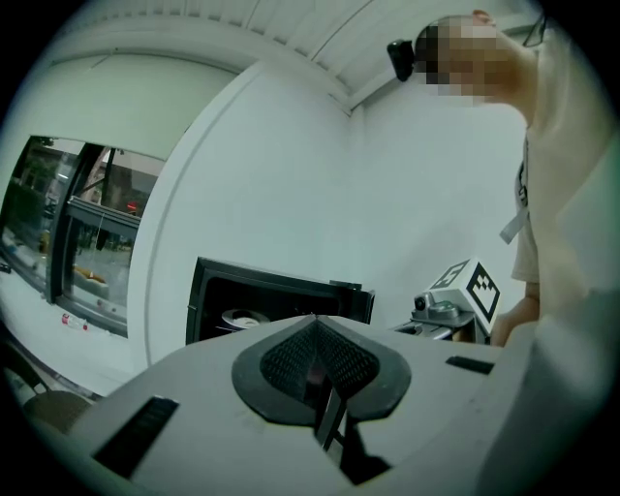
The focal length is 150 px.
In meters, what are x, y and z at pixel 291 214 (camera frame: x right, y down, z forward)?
(-0.112, -0.171, 0.768)

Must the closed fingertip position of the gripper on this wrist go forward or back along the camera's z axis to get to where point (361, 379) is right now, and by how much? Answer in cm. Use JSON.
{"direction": "back", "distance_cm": 4.9}

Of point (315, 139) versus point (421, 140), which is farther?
point (315, 139)

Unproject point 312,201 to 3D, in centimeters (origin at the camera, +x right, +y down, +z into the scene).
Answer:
(0.2, -27.2, 85.2)

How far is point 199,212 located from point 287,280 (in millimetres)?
534

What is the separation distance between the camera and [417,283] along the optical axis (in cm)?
53.2

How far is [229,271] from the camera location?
10.83 inches

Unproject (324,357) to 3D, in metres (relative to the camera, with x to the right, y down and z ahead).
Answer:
(0.009, 0.084, 0.094)

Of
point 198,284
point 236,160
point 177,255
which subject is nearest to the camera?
point 198,284

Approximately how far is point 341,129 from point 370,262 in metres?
1.165

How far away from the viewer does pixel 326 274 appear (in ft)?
2.855

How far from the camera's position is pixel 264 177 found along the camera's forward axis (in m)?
0.703

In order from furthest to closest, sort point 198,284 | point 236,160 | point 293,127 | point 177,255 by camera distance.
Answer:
point 293,127, point 236,160, point 177,255, point 198,284

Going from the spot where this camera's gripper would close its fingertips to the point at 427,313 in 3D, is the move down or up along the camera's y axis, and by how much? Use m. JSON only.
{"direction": "down", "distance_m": 0.033}

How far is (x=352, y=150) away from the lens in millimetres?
1042

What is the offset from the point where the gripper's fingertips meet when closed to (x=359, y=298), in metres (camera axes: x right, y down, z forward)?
(0.103, 0.069, 0.211)

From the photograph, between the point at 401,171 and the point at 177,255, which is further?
the point at 401,171

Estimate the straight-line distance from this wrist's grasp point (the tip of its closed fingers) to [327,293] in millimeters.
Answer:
238

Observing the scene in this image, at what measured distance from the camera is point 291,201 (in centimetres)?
77.4

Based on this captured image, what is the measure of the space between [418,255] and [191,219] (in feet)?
3.253

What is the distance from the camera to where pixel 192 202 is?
0.517m

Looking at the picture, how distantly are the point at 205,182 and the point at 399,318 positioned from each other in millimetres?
1047

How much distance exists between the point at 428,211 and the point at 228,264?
0.792 metres

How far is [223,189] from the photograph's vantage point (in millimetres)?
592

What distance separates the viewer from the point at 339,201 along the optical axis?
0.968 metres

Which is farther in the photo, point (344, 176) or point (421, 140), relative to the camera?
point (344, 176)

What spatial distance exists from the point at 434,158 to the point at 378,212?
43.6 cm
